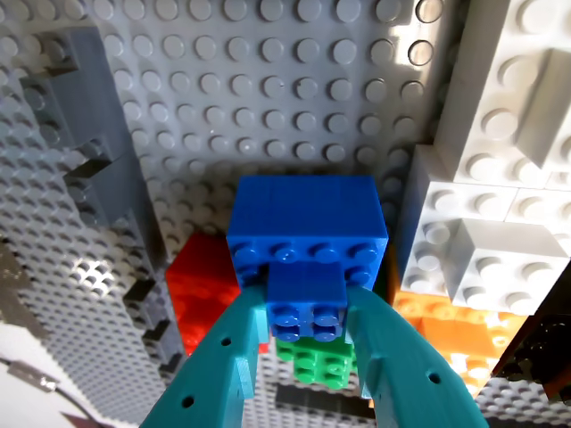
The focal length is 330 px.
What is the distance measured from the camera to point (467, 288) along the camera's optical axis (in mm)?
63

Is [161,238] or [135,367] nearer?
[161,238]

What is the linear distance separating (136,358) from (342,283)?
0.155m

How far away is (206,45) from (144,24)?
1.5cm

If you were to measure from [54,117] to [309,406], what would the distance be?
0.147 m

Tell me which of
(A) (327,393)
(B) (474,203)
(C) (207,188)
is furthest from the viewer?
(A) (327,393)

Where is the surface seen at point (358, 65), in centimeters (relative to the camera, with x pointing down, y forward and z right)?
(-3.5, 6.9, 1.7)

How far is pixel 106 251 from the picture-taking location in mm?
128

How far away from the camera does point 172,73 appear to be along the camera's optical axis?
7.8 centimetres

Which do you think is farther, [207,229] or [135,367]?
[135,367]

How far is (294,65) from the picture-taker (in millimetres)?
72

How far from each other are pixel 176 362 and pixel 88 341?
74 mm

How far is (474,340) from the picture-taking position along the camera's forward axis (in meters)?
0.077

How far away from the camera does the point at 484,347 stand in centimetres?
7.6

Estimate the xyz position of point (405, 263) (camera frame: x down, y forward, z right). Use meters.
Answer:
(0.006, 0.075, 0.029)

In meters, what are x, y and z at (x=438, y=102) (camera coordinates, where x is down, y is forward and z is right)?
(-0.028, 0.071, 0.034)

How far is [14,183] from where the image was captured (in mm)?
117

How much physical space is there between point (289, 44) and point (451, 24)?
0.030 metres

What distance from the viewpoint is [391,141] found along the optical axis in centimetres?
7.8

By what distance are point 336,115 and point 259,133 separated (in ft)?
0.063

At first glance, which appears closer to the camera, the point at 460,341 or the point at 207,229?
the point at 460,341

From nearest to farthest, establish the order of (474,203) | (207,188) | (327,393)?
1. (474,203)
2. (207,188)
3. (327,393)

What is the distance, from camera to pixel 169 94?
8.2cm
